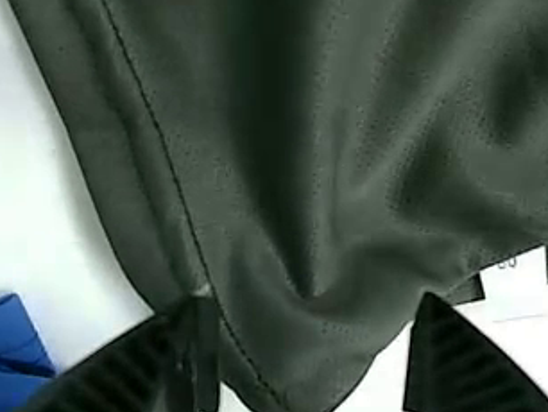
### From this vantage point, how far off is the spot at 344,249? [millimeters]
Approx. 192 mm

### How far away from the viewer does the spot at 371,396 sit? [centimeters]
Approx. 21.6 cm

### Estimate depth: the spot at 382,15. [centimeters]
Approx. 17.0 cm

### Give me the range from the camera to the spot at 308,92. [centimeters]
Approx. 17.4 cm

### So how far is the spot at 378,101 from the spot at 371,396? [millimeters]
Approx. 83 mm

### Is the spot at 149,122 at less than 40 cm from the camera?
Yes

